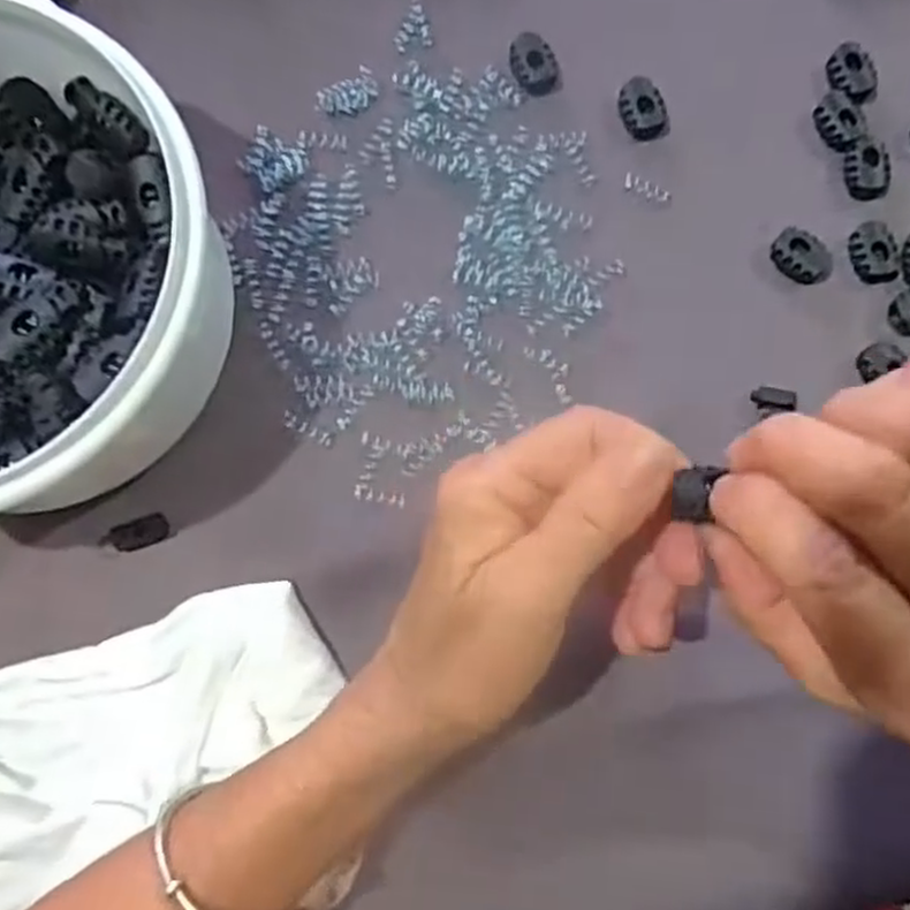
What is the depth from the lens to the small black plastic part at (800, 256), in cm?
31.7
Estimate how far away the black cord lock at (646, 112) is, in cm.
32.7
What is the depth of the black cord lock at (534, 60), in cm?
32.9
